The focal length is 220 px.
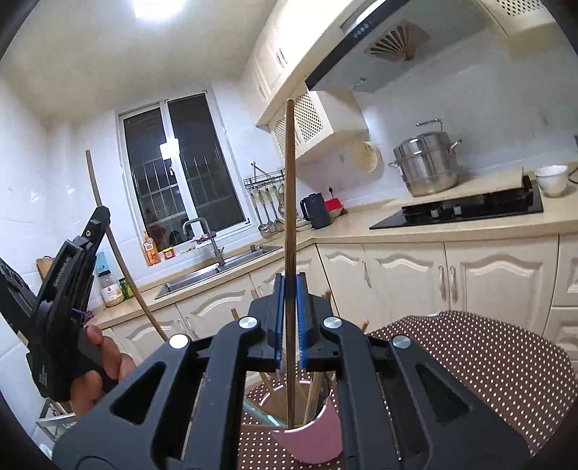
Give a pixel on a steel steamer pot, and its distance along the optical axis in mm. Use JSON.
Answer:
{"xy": [428, 163], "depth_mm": 750}

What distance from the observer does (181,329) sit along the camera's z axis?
949 millimetres

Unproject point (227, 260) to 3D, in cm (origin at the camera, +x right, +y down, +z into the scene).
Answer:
(-45.4, 26.3, 155.7)

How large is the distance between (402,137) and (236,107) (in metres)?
1.407

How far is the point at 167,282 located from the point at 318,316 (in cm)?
164.6

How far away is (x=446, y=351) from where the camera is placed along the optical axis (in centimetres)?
25.6

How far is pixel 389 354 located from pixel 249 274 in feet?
3.680

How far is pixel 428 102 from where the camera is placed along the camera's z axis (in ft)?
2.922

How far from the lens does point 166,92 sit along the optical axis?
1.547m

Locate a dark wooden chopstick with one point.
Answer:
(289,203)

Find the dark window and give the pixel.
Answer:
(180,166)

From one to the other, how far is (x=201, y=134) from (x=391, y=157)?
1513 mm

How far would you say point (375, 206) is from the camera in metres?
1.460

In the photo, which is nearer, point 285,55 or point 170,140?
point 285,55

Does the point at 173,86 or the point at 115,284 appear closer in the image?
the point at 115,284

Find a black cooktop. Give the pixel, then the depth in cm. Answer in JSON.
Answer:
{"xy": [466, 207], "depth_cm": 60.4}

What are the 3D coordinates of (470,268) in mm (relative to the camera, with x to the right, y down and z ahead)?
(553, 139, 509)

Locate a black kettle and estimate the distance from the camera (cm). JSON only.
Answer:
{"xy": [315, 209], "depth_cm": 149.4}

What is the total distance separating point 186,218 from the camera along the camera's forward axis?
1.642 m

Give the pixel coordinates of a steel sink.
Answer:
(216, 269)

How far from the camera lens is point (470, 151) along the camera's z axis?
0.793 m

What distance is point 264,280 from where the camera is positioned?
3.830ft

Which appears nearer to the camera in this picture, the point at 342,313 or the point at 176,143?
the point at 342,313
